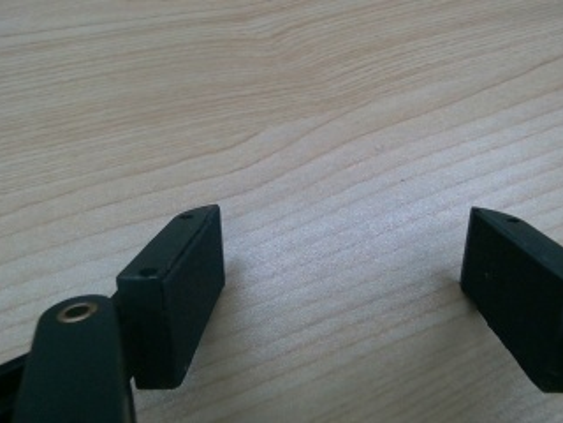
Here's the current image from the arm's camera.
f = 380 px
**I'd like the distance from the camera to the surface at (442, 214). Give it in metres.**
Approx. 0.120m.

**What is the distance between the camera and the surface at (303, 23), in metres?**
Approx. 0.166m.

**how far between the surface at (222, 62) and the surface at (324, 252)
Give it in metres.**
Approx. 0.092m.

**Has the surface at (222, 62) got more than 0.4m of space between it and the camera? (yes/no)**
No.

**Could you tell me how far apart the surface at (303, 23) and the surface at (57, 108) really are, in metres?**
Approx. 0.105m.

**What is the depth value of the surface at (542, 200), in metres?**
Approx. 0.120m.

